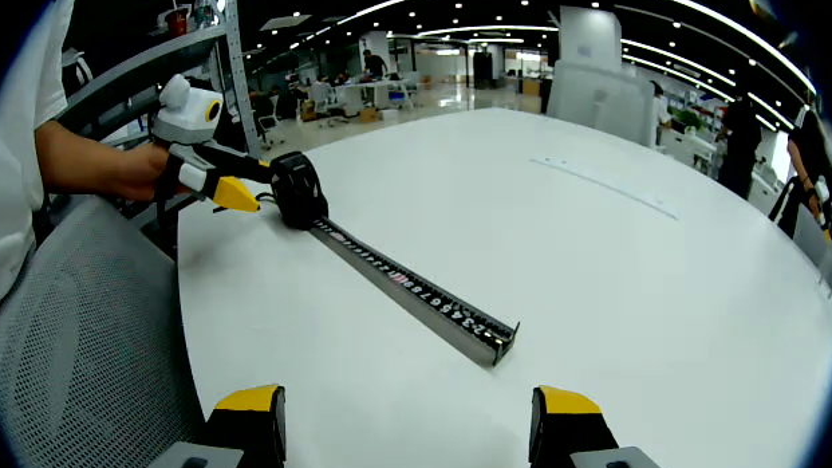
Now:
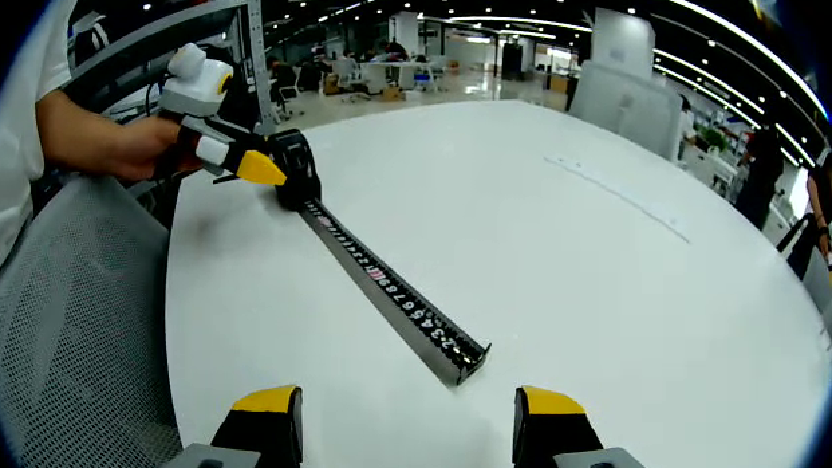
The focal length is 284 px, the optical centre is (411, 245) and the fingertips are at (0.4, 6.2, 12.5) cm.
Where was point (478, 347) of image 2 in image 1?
[508, 329]
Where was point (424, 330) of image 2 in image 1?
[455, 321]
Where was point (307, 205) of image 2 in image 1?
[316, 224]
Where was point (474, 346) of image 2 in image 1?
[504, 328]
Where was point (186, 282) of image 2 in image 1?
[201, 305]
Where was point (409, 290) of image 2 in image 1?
[433, 288]
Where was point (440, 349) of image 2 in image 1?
[473, 335]
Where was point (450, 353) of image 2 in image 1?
[483, 337]
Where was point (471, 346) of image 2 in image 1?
[500, 328]
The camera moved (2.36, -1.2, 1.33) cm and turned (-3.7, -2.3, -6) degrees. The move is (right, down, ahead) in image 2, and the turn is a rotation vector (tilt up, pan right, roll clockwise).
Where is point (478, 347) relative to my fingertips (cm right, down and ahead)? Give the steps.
In image 1: (508, 329)
Lens distortion: small
Without the rotation = (508, 329) rotated by (3.7, 2.3, 6) degrees = (511, 321)
Parallax in x = 511 − 478 = 33 px
Pixels from centre = 511 − 411 = 100 px
Depth = (focal length × move right − pixels from centre × move ahead) ÷ parallax = (284 × 2.36 − 100 × 1.33) ÷ 33 = (670.24 − 133) ÷ 33 = 537.24 ÷ 33 = 16.3 cm
Right of the camera ≈ 4.2 cm
Down from the camera ≈ 6.3 cm
From the fingertips = (right, down, depth) − fingertips = (4.2, 6.3, 16.3) − (0.4, 6.2, 12.5) = (3.8, 0.1, 3.8) cm
Between the fingers? no
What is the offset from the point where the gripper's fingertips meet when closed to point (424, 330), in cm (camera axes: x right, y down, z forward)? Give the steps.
In image 1: (455, 321)
Lens distortion: small
Without the rotation = (455, 321) rotated by (3.7, 2.3, 6) degrees = (459, 307)
Parallax in x = 459 − 424 = 35 px
Pixels from centre = 459 − 411 = 48 px
Depth = (focal length × move right − pixels from centre × move ahead) ÷ parallax = (284 × 2.36 − 48 × 1.33) ÷ 35 = (670.24 − 63.84) ÷ 35 = 606.4 ÷ 35 = 17.3 cm
Right of the camera = (x − centre x) × depth ÷ focal length = (424 − 411) × 17.3 ÷ 284 = 0.8 cm
Down from the camera = (y − centre y) × depth ÷ focal length = (330 − 245) × 17.3 ÷ 284 = 5.2 cm
From the fingertips = (right, down, depth) − fingertips = (0.8, 5.2, 17.3) − (0.4, 6.2, 12.5) = (0.4, -1.0, 4.8) cm
Between the fingers? no
